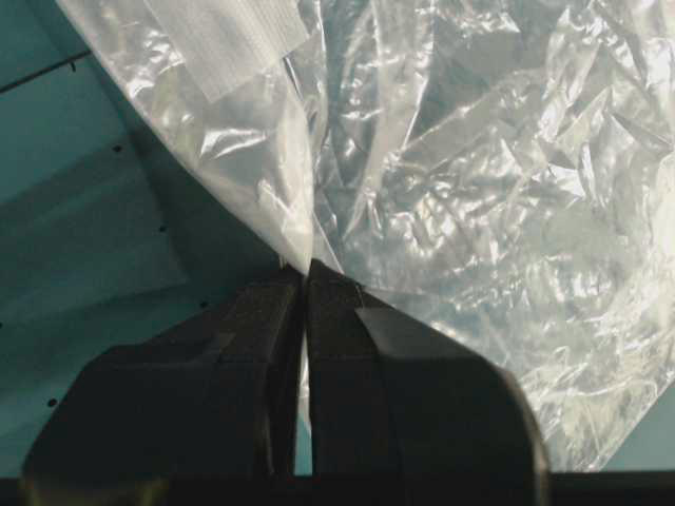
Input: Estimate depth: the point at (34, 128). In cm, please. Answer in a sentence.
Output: The range from the camera to the point at (34, 128) is 12.7 centimetres.
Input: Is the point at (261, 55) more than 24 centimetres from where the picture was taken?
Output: no
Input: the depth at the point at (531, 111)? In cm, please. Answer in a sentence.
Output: Measured from the camera, the point at (531, 111) is 18.0 centimetres away.
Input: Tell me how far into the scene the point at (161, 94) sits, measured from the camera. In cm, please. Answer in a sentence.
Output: The point at (161, 94) has a depth from the camera of 14.5 centimetres.
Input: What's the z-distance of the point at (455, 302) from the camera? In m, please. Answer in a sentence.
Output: From the viewpoint of this photo, the point at (455, 302) is 0.180 metres away.
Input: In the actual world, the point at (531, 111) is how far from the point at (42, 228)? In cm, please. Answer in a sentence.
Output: The distance separating the point at (531, 111) and the point at (42, 228) is roughly 12.5 centimetres.
